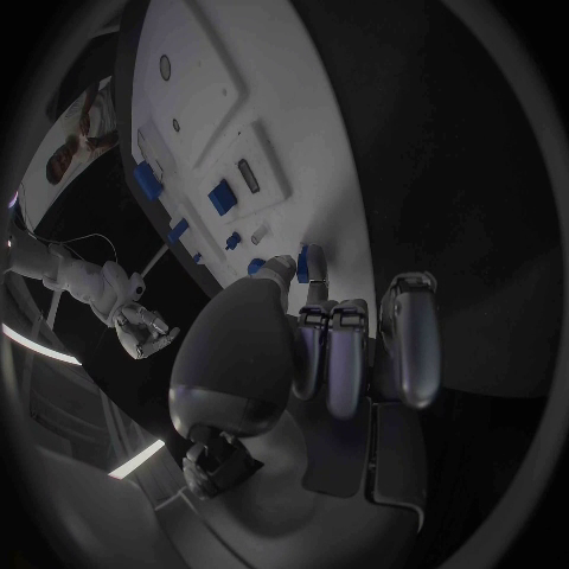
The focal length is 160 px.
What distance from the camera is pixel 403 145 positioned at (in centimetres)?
6.1

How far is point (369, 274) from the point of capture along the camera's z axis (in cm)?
12.6

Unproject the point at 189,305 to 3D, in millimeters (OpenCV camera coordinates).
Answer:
(-876, 135, 1300)

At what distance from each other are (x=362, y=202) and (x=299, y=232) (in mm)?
62

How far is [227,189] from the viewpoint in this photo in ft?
0.442

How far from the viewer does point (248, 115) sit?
8.8 cm

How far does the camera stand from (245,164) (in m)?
0.108

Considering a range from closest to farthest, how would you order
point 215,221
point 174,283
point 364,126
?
point 364,126
point 215,221
point 174,283

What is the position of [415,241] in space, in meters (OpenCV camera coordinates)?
(0.090, -0.025, 0.089)

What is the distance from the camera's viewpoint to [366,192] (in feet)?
0.301

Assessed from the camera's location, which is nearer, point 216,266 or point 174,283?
point 216,266

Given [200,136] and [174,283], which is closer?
[200,136]

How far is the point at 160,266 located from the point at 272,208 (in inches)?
57.12

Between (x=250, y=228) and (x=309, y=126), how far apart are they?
117 mm

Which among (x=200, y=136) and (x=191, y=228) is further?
(x=191, y=228)

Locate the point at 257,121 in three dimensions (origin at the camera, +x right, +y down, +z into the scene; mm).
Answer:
(-20, -90, 88)

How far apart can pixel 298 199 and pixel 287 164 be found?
0.024 m

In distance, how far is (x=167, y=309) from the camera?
3.845ft

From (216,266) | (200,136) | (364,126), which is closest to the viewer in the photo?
(364,126)

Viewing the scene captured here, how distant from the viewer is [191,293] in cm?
131.4

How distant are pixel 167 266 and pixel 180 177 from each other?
1321 millimetres

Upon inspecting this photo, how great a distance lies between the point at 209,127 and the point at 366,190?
12.7 cm

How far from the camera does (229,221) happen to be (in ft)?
0.582
